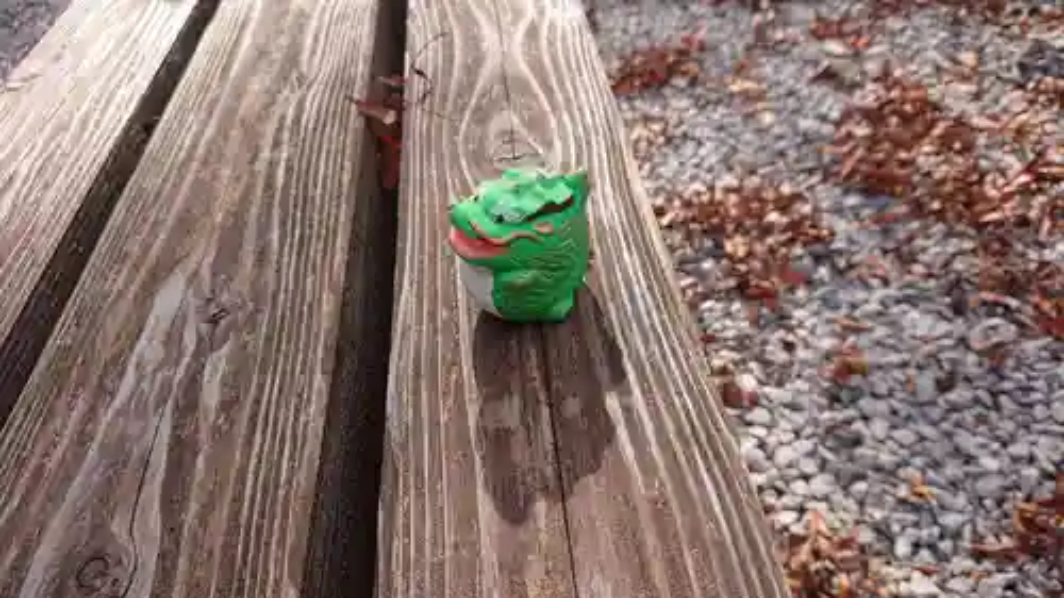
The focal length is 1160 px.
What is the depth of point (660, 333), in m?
0.412
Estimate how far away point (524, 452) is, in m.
0.377
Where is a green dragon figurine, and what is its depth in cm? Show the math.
Pixel: (524, 243)
Endpoints: (511, 320), (537, 169)
Apparent span = sqrt((537 - 511)^2 + (320 - 169)^2) = 153 px
Physical span: about 5.3 cm
Depth = focal length * physical span / apparent span = 1160 * 5.3 / 153 = 40.2 cm
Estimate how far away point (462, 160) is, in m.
0.496
